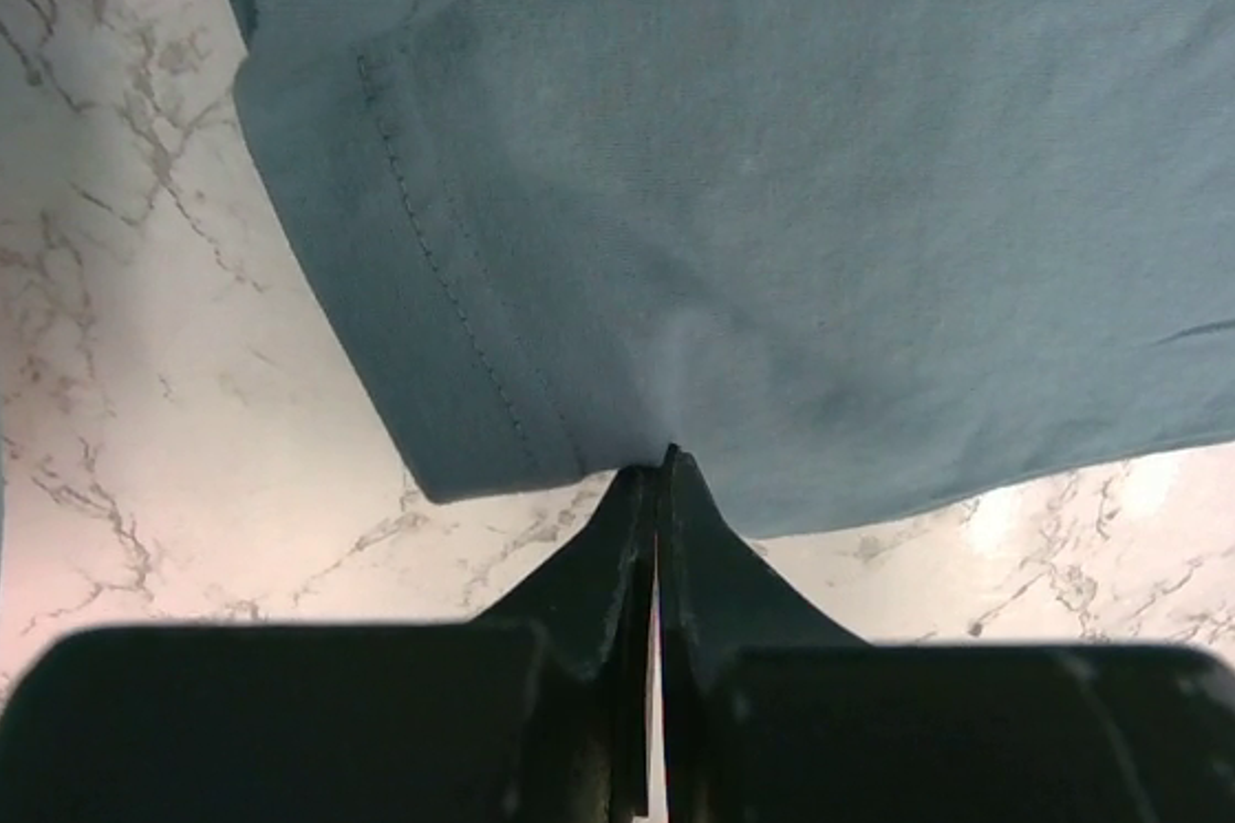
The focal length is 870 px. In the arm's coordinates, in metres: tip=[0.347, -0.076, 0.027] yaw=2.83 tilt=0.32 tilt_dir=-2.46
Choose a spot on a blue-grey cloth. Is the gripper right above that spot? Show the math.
Blue-grey cloth: pixel (896, 173)
Where the gripper would land: (645, 432)
Gap right in the picture ≈ 0.042 m
Gap up in the picture ≈ 0.046 m
Picture right, in the arm's axes = (cos(yaw), sin(yaw)) = (cos(2.83), sin(2.83)) = (-0.952, 0.307)
Picture up, in the arm's axes = (-sin(yaw), cos(yaw)) = (-0.307, -0.952)
Move = gap right * picture right + gap up * picture up = 0.042 * (-0.952, 0.307) + 0.046 * (-0.307, -0.952) = (-0.054, -0.031) m
Goal = tip + move = (0.347, -0.076) + (-0.054, -0.031) = (0.293, -0.107) m
Length of the move = sqrt((-0.054)^2 + (-0.031)^2) = 0.062 m
Lined up (within 0.02 m)? 0.062 >= 0.02, so no
